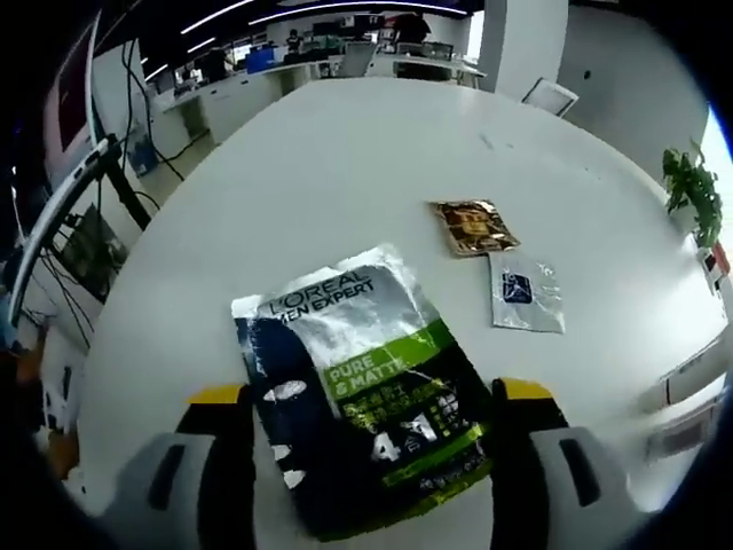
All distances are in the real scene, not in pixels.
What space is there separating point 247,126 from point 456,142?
0.393m

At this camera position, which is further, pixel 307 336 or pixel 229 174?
pixel 229 174

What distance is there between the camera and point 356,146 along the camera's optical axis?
0.896 ft

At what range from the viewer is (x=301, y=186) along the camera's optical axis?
0.731ft

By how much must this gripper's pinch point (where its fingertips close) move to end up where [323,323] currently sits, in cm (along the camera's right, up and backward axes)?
(-2.5, 2.1, -1.4)

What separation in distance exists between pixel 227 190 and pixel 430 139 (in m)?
0.269

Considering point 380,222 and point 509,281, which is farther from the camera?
point 380,222

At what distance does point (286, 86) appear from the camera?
5.941 feet

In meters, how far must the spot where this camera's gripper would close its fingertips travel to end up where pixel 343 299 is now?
0.044

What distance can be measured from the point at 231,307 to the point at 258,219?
8.9 centimetres

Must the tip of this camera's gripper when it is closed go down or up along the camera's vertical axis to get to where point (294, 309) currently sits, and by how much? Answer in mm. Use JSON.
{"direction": "up", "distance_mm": 28}

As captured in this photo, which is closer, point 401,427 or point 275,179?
point 401,427

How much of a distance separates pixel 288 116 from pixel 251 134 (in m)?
0.090

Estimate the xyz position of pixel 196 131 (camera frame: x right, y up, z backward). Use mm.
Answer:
(-2413, 1972, -2241)

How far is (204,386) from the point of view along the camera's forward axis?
0.112m

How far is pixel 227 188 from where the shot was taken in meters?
0.234

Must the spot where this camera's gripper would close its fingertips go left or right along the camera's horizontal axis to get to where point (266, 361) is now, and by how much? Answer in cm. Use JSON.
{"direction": "left", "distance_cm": 5.7}

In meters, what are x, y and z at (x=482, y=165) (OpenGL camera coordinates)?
(0.137, 0.132, -0.251)

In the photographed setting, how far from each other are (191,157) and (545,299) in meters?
3.218

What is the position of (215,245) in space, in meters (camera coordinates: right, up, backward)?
(-0.136, 0.024, -0.180)

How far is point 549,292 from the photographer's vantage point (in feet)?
0.484

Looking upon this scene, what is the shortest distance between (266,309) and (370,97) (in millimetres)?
512

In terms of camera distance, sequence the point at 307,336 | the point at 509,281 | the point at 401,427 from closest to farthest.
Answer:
the point at 401,427 < the point at 307,336 < the point at 509,281

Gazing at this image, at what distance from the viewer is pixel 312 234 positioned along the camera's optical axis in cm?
18.3

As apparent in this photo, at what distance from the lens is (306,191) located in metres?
0.216

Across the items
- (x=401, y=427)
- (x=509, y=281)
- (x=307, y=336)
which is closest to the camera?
(x=401, y=427)

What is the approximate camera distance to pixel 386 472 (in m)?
0.088
